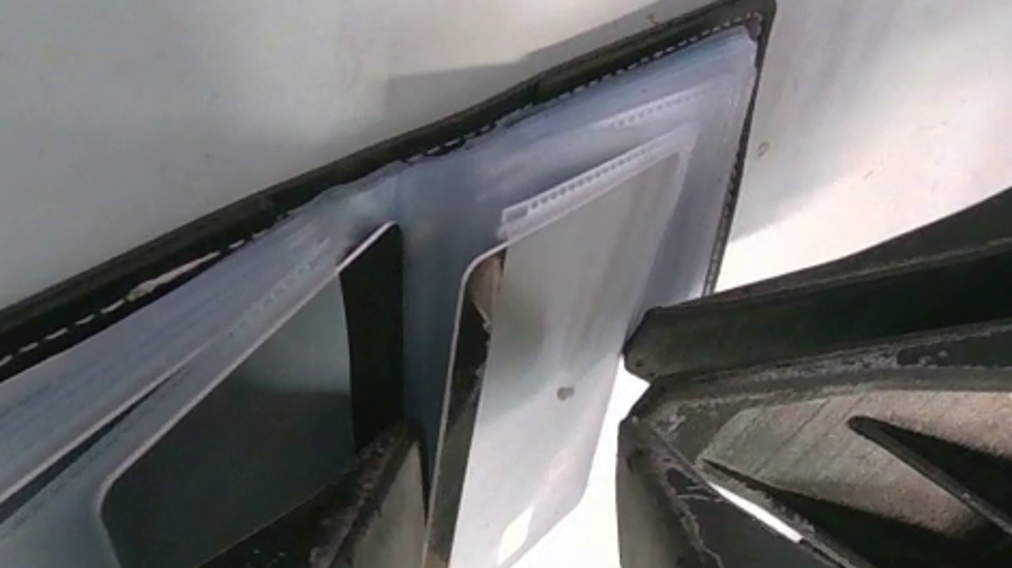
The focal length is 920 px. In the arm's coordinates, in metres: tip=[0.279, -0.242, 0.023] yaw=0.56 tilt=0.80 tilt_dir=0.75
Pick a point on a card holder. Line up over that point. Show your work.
Card holder: at (423, 189)
Spot straight below the gripper: (489, 417)
Offset right in the image ~ -0.005 m
Offset up in the image ~ 0.045 m
Image right, in the arm's axes = (cos(yaw), sin(yaw)) = (cos(0.56), sin(0.56)) = (0.847, 0.531)
Image up, in the arm's axes = (-sin(yaw), cos(yaw)) = (-0.531, 0.847)
Move = offset right * image right + offset up * image up = -0.005 * (0.847, 0.531) + 0.045 * (-0.531, 0.847) = (-0.028, 0.035) m
New position = tip + move = (0.279, -0.242) + (-0.028, 0.035) = (0.251, -0.207) m
Length of the move = sqrt((-0.028)**2 + 0.035**2) = 0.045 m
Already lined up (within 0.02 m)? 0.045 >= 0.02, so no
